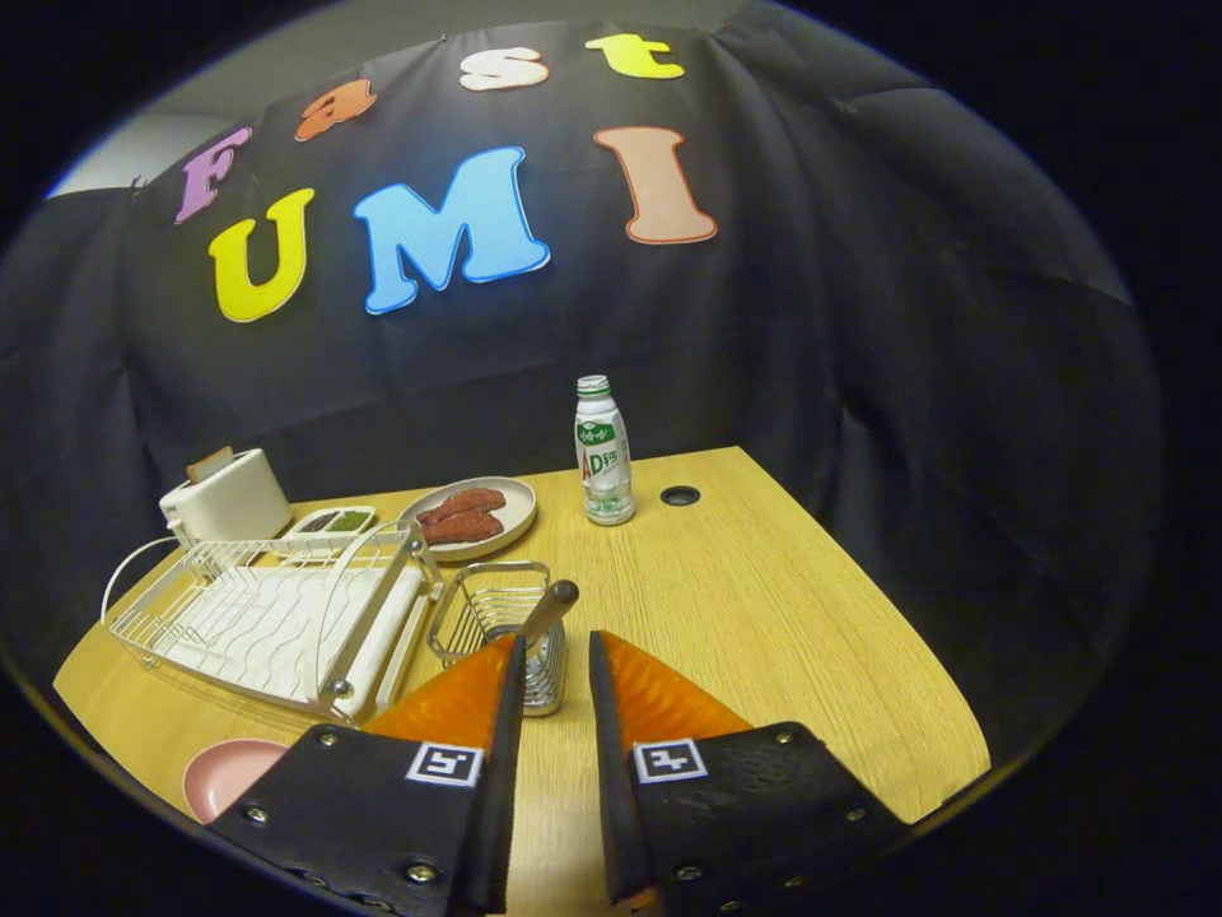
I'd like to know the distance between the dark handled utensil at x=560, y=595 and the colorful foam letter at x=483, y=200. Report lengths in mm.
694 mm.

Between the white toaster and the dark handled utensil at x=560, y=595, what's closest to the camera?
The dark handled utensil.

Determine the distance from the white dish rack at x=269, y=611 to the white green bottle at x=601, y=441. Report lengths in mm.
462 mm.

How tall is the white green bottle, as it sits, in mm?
193 mm.

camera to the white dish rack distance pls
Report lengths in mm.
382 mm.

